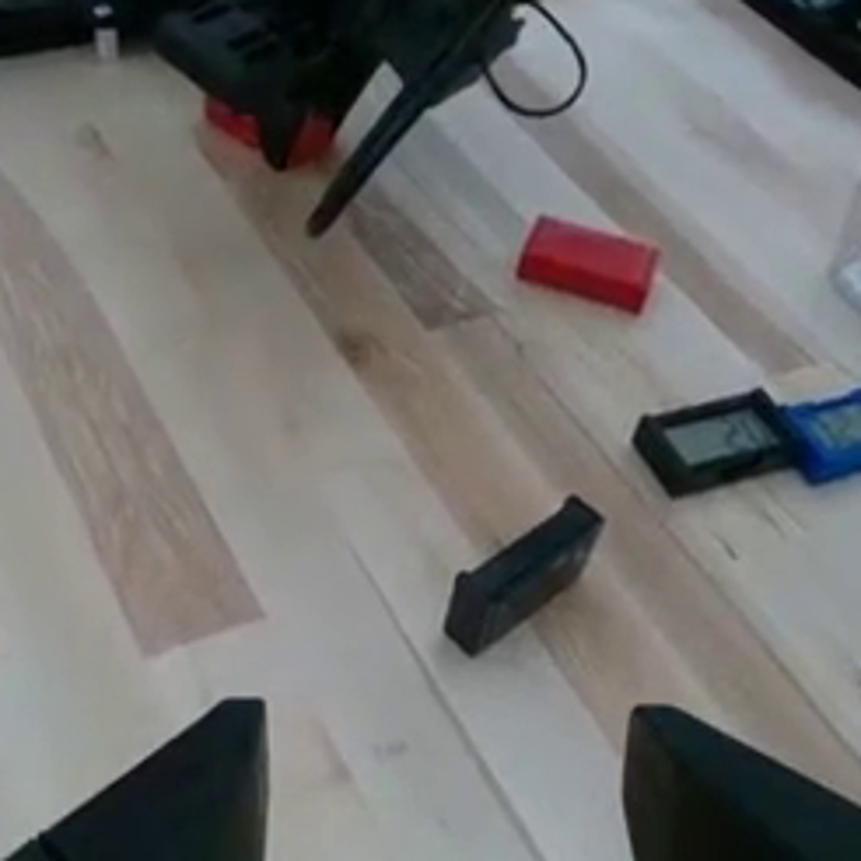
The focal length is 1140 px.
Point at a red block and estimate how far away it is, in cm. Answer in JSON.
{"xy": [589, 264], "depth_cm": 53.5}
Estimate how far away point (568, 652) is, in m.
0.417
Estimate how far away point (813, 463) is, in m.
0.475
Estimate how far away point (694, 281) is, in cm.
56.0
